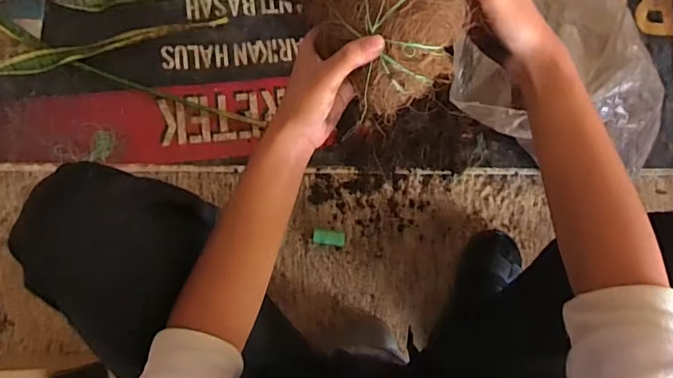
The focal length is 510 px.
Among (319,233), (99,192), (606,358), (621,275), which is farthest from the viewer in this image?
(319,233)

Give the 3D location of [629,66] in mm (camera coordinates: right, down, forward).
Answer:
(378, -157, 654)

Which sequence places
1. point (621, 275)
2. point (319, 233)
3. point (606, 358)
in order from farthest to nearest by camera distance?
point (319, 233)
point (621, 275)
point (606, 358)

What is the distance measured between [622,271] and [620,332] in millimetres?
52

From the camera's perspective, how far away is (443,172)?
2.786ft

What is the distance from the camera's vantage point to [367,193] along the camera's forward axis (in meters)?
0.834

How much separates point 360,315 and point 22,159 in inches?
23.28

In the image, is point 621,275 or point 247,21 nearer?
point 621,275

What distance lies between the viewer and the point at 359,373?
1.700 feet

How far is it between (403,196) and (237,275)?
46.1 centimetres

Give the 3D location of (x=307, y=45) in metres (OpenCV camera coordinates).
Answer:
(-0.024, -0.117, 0.413)

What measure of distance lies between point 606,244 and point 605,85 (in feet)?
1.126

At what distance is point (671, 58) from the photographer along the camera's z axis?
0.910 meters

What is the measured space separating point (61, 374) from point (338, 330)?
395mm

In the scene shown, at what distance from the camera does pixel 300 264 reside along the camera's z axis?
81.5 cm

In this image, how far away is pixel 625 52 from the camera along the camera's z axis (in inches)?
25.32

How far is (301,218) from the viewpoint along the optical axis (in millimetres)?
824

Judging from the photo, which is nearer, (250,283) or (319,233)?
(250,283)

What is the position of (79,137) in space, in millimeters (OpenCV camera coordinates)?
(-410, -82, 809)

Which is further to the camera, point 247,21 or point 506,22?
point 247,21

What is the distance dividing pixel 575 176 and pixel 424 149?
0.450 m

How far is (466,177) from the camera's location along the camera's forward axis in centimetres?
85.2

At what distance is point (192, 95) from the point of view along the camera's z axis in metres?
0.832
